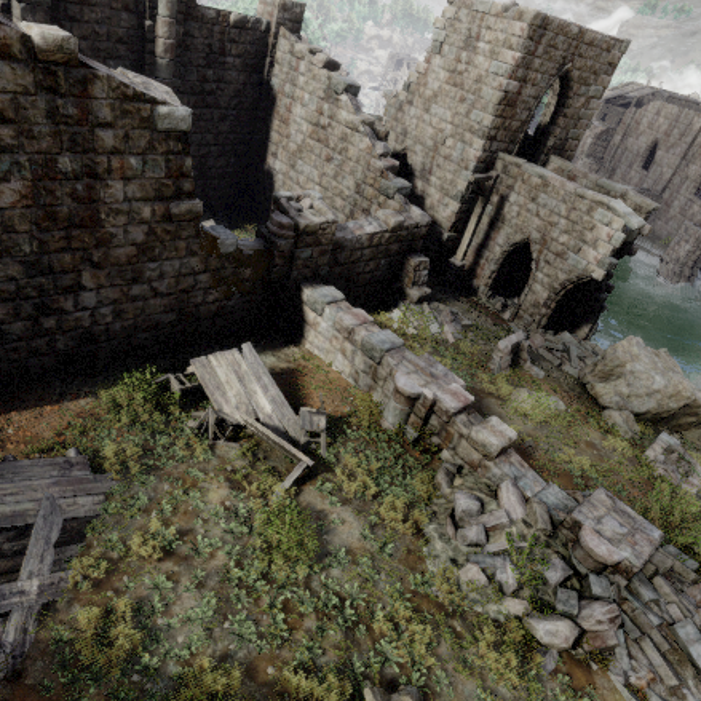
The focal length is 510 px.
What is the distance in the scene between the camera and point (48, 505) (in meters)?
7.83

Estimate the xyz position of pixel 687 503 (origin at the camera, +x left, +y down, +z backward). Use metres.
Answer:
(-7.53, 3.44, -12.08)

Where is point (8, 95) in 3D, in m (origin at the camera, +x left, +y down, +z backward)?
(5.40, -4.03, -7.66)

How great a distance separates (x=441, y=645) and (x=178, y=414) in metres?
6.66

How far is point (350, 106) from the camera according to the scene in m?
17.7

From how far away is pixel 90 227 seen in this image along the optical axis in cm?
973

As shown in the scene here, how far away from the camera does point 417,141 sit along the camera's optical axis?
2209 centimetres

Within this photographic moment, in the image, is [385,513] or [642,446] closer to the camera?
[385,513]

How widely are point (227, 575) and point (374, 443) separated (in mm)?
4628

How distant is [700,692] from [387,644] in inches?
194

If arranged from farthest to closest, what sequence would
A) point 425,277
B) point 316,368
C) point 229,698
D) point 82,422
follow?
point 425,277, point 316,368, point 82,422, point 229,698

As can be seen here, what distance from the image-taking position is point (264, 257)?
1333 centimetres

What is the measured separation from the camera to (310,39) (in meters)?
65.2

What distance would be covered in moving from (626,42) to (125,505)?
23755 mm

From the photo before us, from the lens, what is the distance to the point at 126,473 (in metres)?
9.29

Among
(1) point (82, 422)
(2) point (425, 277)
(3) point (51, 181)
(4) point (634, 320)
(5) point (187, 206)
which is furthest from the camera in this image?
(4) point (634, 320)

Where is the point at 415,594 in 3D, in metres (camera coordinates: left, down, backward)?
(-1.05, 4.04, -8.61)

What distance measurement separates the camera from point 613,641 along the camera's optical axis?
834cm

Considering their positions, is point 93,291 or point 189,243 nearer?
point 93,291

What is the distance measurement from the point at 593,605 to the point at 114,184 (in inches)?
446

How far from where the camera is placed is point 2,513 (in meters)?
7.30

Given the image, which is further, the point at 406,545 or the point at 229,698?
the point at 406,545

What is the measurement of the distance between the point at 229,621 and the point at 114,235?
756 cm
